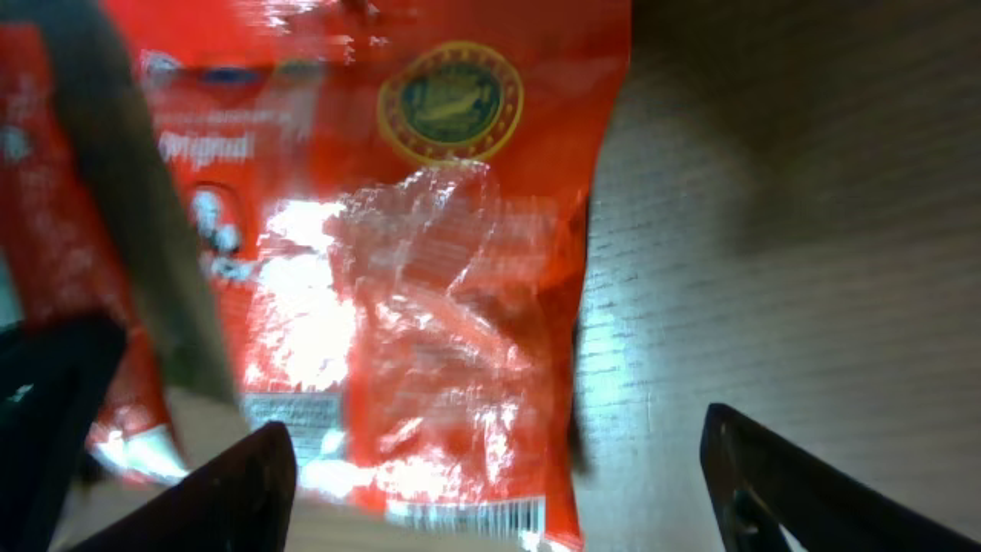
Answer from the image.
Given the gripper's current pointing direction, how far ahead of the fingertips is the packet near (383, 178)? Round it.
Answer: About 4 cm
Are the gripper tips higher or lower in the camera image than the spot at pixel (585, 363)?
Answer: Lower
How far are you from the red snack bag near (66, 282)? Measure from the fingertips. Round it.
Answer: About 14 cm
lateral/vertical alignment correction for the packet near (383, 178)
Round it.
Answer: Left 2 cm, up 4 cm
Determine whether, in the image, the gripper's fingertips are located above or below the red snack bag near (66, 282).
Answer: Below
